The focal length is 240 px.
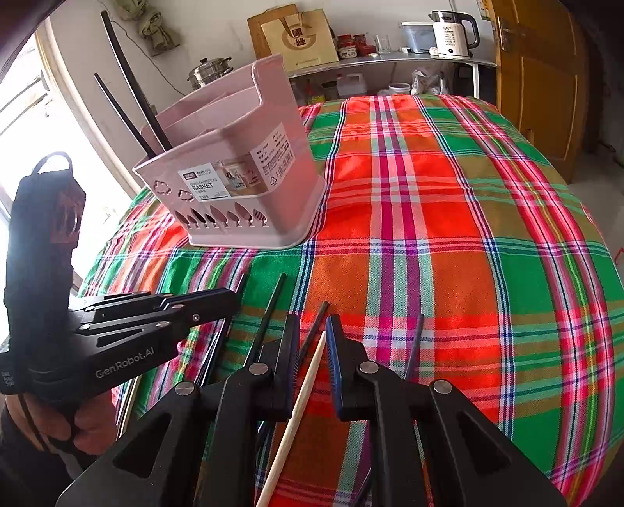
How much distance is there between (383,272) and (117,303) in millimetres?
189

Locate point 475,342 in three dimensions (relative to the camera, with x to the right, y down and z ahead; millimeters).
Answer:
(94, 46, 108)

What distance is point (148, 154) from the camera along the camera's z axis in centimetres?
18.3

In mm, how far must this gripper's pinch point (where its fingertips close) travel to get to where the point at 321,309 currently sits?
24

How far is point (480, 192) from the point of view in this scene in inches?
6.64

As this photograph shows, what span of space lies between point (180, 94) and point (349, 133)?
164.6cm

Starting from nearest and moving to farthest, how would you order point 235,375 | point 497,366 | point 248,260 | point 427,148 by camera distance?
1. point 235,375
2. point 497,366
3. point 248,260
4. point 427,148

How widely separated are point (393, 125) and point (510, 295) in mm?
276

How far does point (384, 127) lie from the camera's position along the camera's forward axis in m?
0.288

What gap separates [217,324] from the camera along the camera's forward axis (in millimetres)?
171

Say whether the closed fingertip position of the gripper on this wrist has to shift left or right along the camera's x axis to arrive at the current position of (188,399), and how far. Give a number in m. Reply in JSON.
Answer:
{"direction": "left", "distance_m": 0.040}

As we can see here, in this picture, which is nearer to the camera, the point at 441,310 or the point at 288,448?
the point at 288,448

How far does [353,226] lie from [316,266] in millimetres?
45

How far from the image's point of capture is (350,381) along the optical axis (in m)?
0.074

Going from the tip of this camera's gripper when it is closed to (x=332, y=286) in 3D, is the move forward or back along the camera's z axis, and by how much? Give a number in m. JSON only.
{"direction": "forward", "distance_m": 0.032}

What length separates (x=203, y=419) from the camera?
61 millimetres

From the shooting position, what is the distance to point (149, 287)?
225 mm

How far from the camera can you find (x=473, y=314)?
11.7 cm

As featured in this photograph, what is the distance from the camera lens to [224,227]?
0.207 metres

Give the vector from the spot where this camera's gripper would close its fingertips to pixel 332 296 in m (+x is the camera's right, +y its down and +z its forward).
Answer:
(0.013, -0.013, 0.027)

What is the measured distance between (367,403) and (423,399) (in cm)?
1.9

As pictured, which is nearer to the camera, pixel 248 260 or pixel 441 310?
pixel 441 310

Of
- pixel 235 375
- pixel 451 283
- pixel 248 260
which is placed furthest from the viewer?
pixel 248 260

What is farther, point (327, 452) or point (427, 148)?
point (427, 148)

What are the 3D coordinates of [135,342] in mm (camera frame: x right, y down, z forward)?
(-77, 36, 81)

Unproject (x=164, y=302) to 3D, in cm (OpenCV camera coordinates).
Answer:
(-9.7, 2.7, 13.7)

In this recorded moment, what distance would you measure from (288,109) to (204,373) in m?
0.205
